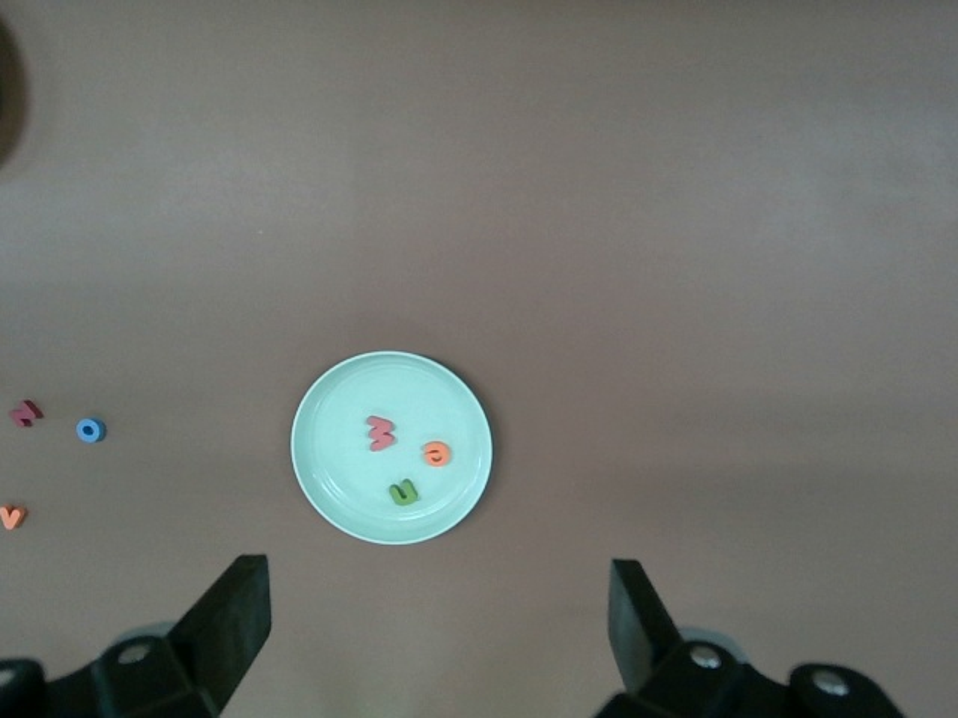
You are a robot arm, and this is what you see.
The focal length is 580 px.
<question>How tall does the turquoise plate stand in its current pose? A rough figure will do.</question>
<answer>19mm</answer>
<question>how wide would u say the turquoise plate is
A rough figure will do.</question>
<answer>199mm</answer>
